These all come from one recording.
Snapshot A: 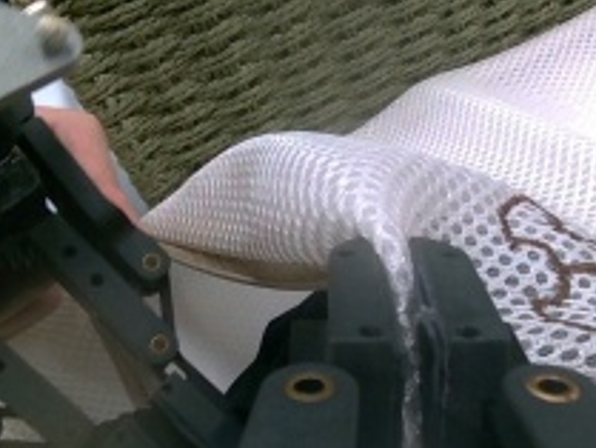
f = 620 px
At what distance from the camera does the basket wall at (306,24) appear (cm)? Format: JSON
{"result_cm": 27.1}
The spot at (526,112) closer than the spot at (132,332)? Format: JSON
{"result": false}
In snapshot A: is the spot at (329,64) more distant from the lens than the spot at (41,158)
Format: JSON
{"result": true}
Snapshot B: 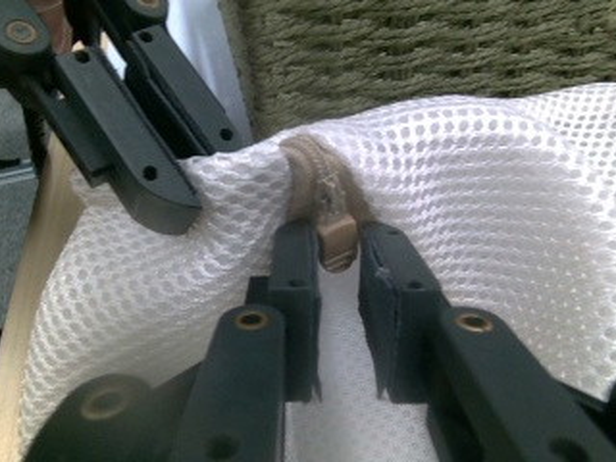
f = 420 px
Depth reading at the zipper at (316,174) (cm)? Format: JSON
{"result_cm": 8.8}
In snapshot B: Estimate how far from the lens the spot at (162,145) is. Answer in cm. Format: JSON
{"result_cm": 8.5}
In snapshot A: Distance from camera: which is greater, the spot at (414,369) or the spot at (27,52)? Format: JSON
{"result": "spot at (27,52)"}
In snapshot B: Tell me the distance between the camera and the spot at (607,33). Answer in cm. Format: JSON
{"result_cm": 18.1}
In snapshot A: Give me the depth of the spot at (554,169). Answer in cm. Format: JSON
{"result_cm": 23.7}
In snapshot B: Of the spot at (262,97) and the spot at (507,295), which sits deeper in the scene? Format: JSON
{"result": "spot at (262,97)"}
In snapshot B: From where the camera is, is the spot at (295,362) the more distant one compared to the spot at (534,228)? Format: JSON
{"result": false}
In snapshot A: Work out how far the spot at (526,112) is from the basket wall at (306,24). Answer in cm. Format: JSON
{"result_cm": 10.4}
